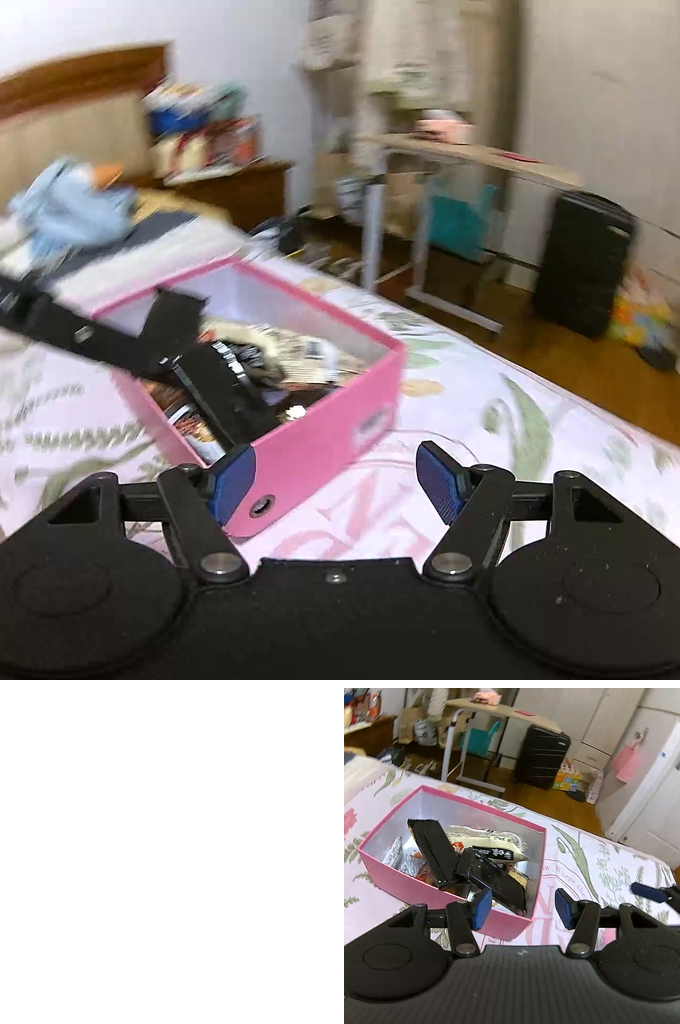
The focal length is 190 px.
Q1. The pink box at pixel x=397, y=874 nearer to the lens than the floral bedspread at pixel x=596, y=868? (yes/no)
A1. yes

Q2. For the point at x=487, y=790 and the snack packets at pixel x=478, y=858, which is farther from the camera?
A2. the point at x=487, y=790

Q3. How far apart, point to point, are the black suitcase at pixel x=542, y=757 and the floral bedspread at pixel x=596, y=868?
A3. 4.1 ft

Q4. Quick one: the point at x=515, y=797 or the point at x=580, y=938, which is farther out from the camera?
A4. the point at x=515, y=797

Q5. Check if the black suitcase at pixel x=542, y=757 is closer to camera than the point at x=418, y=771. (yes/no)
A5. no

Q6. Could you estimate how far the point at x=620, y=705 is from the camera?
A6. 3.7 ft

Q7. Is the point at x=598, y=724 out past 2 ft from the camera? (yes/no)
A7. yes

